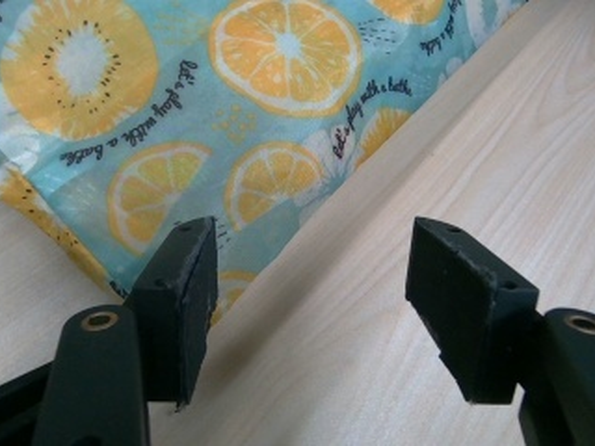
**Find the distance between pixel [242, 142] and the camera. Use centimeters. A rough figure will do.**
12 centimeters

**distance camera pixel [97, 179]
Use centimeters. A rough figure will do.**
11 centimeters

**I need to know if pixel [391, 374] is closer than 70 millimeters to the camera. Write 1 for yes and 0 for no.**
0

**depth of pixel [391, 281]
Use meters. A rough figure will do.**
0.17 meters

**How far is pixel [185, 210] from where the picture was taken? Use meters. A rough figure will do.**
0.11 meters

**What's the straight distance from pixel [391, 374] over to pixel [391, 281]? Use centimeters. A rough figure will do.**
4 centimeters

